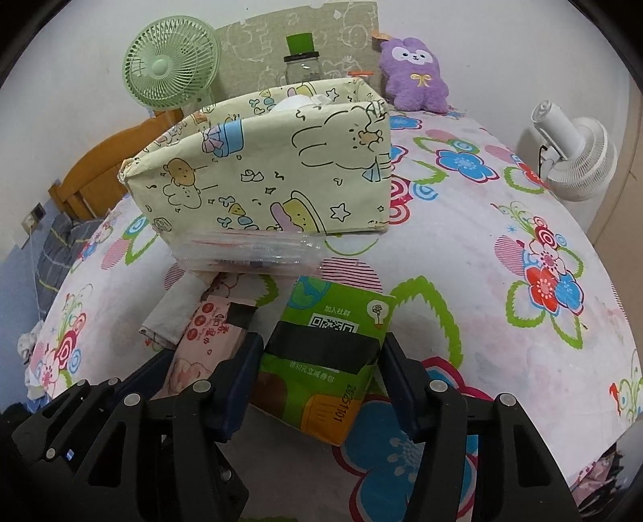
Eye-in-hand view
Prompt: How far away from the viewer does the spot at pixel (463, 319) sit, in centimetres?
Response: 13.0 centimetres

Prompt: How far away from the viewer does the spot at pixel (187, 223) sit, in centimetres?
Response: 17.5 centimetres

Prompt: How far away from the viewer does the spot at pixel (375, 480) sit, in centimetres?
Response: 8.5 centimetres

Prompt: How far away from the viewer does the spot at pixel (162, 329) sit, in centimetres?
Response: 13.7 centimetres

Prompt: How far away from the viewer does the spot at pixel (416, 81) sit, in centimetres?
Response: 35.5 centimetres

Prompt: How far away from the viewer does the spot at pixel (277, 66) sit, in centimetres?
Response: 44.9 centimetres

